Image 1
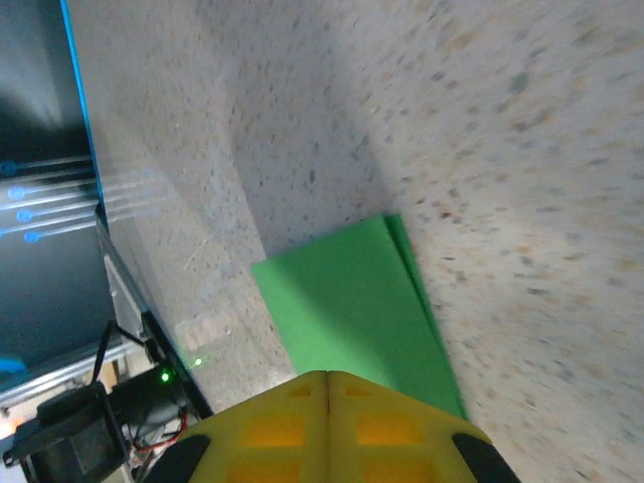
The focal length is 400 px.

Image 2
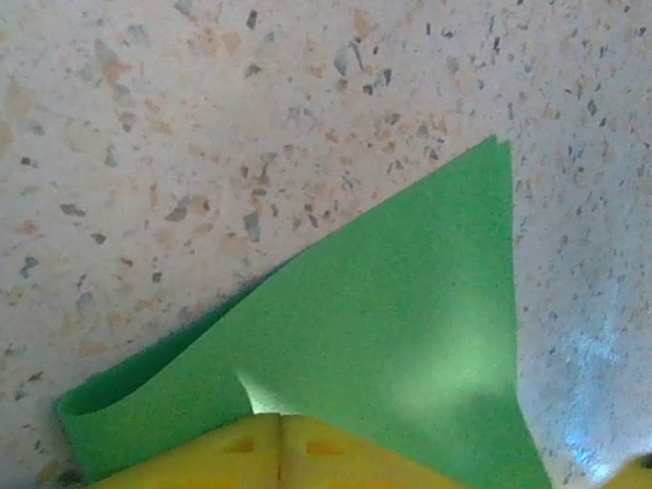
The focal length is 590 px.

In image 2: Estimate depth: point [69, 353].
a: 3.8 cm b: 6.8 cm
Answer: b
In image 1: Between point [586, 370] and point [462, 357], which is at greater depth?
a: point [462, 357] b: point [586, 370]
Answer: a
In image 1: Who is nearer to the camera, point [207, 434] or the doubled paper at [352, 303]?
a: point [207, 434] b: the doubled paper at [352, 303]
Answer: a
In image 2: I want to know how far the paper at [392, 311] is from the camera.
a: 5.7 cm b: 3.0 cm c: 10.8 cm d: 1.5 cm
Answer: c
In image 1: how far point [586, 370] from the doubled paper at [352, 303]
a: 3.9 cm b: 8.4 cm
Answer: b
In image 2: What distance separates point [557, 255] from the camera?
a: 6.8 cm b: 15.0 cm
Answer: b
